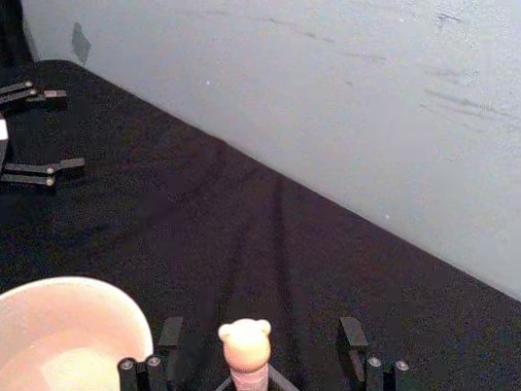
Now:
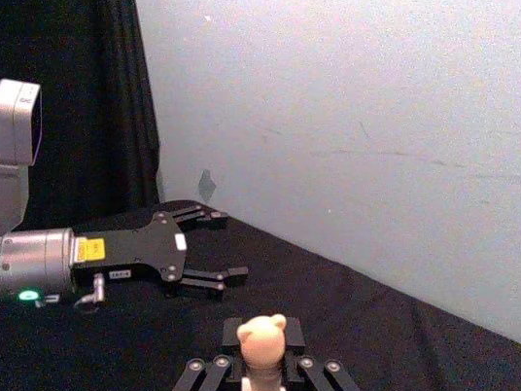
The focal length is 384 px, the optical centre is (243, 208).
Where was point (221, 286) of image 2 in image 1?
[50, 181]
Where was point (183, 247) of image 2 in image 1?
[3, 136]
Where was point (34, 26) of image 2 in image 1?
out of view
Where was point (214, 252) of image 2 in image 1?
[85, 126]
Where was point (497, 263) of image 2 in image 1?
[354, 145]
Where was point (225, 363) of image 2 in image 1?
on the gripper
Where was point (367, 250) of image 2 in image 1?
[244, 126]
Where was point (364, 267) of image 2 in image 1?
[241, 144]
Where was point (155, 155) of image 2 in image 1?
out of view
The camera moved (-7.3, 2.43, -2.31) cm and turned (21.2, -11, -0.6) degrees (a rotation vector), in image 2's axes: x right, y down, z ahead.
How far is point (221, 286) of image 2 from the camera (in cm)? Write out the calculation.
Same point in image 1: (50, 181)
Lens distortion: small
Corrected for the turn = (50, 181) rotated by (-21.2, 11, 0.6) degrees = (129, 322)
Shift in x = 129 - 221 = -92 px
Pixels from centre = 129 - 243 = -114 px
Depth = (focal length * move right - pixels from centre * move ahead) / shift = (384 * (-7.3) - (-114) * (-2.31)) / (-92) = (-2803.2 - 263.34) / (-92) = -3066.54 / (-92) = 33.3 cm
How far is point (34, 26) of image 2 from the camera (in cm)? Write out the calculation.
Same point in image 1: out of view, so can't triangulate
Depth by eye ~ 79.8 cm
